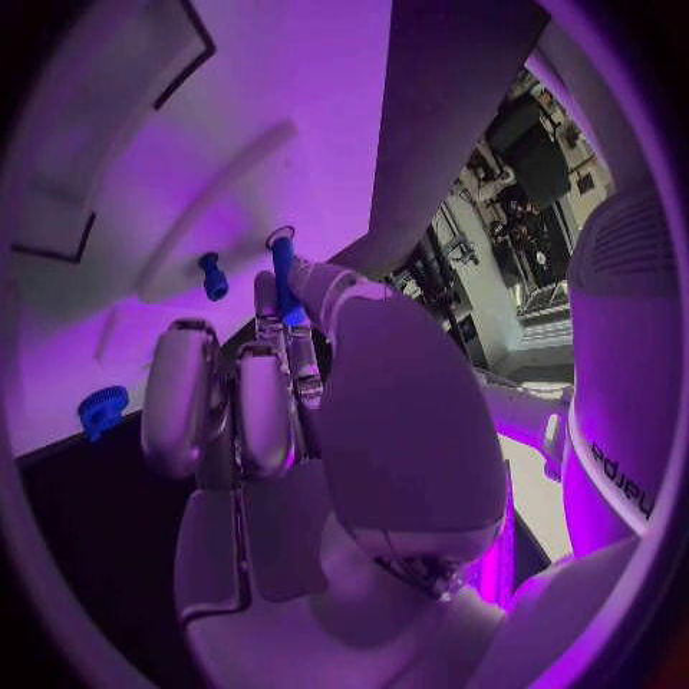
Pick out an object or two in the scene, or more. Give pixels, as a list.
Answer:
- board [217, 115]
- slim blue peg [286, 272]

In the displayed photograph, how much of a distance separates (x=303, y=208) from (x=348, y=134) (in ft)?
0.164

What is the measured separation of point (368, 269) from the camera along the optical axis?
0.386 metres

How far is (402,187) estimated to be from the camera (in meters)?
0.172

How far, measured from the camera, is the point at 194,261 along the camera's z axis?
0.294 ft

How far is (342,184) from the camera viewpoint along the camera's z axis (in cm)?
12.2

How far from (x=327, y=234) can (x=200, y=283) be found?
0.382 ft

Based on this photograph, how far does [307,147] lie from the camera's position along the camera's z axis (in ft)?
0.263

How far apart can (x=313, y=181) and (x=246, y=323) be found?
0.592 ft

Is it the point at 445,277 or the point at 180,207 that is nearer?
the point at 180,207

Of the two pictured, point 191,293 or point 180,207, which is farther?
point 191,293

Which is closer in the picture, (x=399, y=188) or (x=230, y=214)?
(x=230, y=214)

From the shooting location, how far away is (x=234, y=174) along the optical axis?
0.067 metres

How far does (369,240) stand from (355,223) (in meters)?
0.074

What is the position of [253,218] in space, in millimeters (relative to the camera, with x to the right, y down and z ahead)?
(-50, -58, 97)

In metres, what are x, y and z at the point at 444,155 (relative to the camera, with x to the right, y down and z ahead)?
(0.108, -0.156, 0.147)

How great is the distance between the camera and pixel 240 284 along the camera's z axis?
0.482ft

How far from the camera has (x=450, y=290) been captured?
53.0cm
